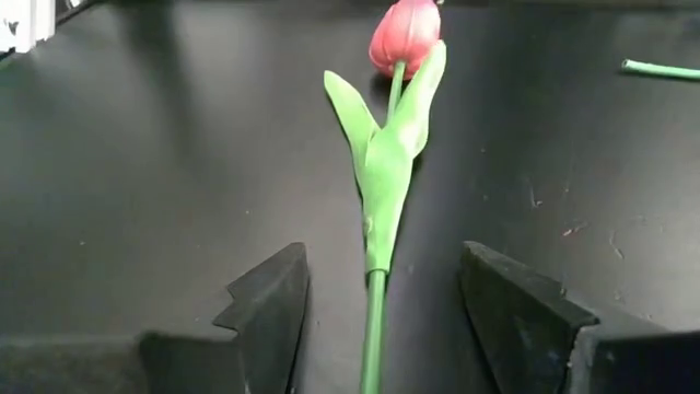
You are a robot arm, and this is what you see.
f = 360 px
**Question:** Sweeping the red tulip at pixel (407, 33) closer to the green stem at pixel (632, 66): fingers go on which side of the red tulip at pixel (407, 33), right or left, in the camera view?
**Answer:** Left.

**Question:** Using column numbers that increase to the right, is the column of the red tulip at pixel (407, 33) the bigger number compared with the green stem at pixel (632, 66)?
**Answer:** No.

